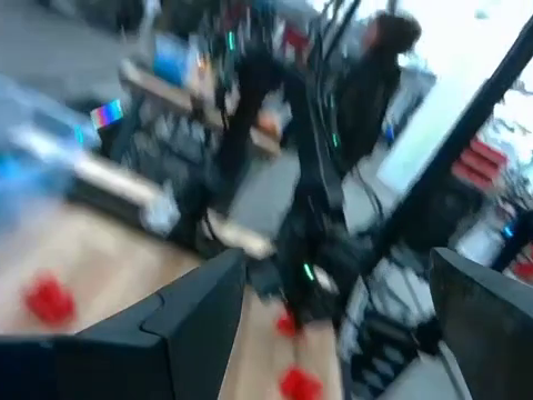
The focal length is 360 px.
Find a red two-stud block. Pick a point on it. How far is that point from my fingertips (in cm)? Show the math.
Where the fingertips would meet: pixel (341, 265), depth ≈ 11.0 cm
Red two-stud block: pixel (50, 299), depth ≈ 45.0 cm
Forward = object depth - fingertip depth = 45.0 - 11.0 = 34.0 cm
Right of the fingertips ≈ -33.6 cm
Down from the fingertips ≈ 10.3 cm
Straight-line distance = √(forward² + right² + down²) = √(34.0² + (-33.6)² + 10.3²) = 48.9 cm
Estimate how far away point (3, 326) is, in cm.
42.5
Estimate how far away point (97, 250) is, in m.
0.599
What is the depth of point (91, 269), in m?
0.563
